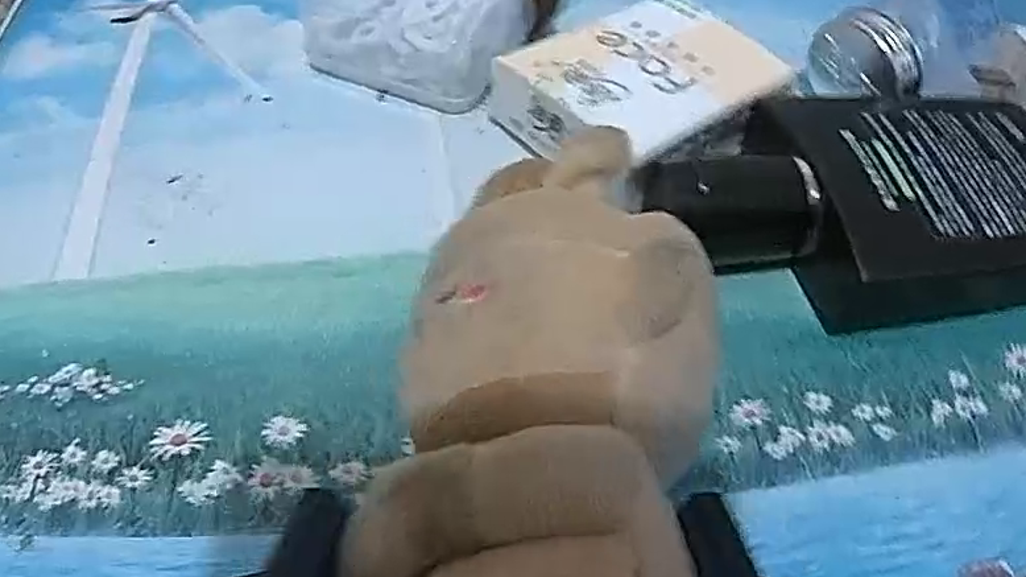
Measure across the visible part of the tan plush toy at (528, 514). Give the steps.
True span ≈ 4.0 cm
Opposite edges: (356, 511), (672, 517)
Span in pixels = √((672 − 356)² + (517 − 511)²) = 316 px
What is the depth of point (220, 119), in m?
0.199
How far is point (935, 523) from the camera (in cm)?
13.6
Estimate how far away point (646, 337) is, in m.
0.111
